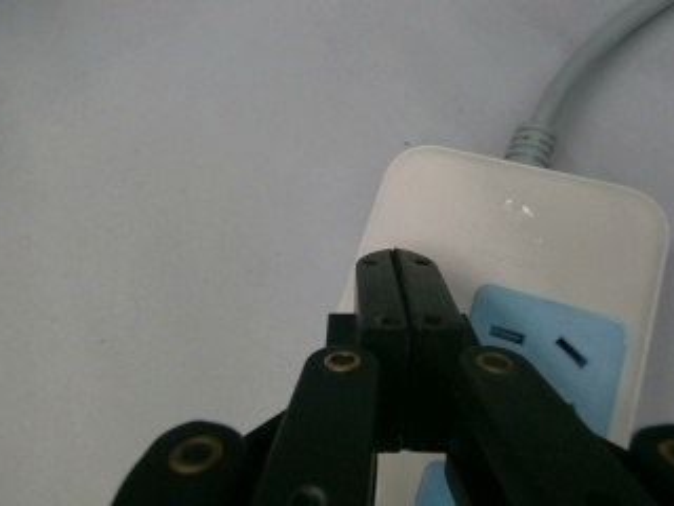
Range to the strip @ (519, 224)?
About 11.2 cm.
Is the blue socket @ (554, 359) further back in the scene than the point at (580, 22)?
No.
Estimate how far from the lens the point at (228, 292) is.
About 15.6 cm.
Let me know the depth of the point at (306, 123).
About 16.7 cm.
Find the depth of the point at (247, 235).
About 16.0 cm.
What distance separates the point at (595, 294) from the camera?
About 10.4 cm.
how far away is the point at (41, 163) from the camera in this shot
About 19.1 cm.
